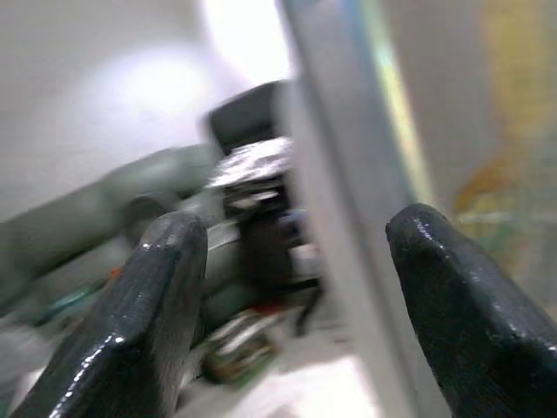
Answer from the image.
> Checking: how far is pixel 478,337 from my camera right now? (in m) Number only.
0.061
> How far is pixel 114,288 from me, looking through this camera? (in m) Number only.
0.066
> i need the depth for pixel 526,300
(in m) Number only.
0.061
